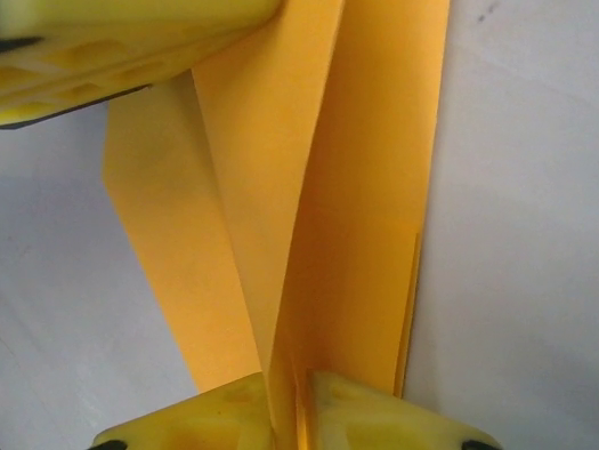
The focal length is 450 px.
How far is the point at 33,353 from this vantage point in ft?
0.595

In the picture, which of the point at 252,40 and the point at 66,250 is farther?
the point at 66,250

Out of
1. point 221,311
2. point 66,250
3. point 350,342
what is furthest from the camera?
point 66,250

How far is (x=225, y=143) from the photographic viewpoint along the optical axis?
0.089 meters

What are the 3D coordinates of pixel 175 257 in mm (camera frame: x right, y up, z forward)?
(-34, -9, 121)

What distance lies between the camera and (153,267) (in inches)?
4.97

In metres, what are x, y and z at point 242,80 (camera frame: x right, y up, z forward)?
(-0.010, 0.026, 0.081)

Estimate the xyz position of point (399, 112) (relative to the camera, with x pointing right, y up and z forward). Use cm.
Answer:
(1.7, 2.0, 7.9)

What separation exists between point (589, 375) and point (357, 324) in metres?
0.038

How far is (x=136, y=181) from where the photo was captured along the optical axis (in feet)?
0.422

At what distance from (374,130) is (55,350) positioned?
0.153m

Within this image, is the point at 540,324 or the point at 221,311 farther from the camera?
the point at 221,311

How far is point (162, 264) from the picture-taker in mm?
124

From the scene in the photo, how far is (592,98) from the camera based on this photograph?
6.4 centimetres

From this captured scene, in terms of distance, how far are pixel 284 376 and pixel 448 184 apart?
0.047 metres

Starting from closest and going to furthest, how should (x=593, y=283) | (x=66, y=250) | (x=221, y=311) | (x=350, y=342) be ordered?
(x=593, y=283) < (x=350, y=342) < (x=221, y=311) < (x=66, y=250)

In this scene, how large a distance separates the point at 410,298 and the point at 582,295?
0.090 ft

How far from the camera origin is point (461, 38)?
7.4 cm

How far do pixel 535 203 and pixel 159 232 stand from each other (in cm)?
9.3

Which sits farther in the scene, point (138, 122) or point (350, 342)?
point (138, 122)

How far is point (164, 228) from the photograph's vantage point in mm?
122

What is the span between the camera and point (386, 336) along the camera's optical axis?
0.084 meters
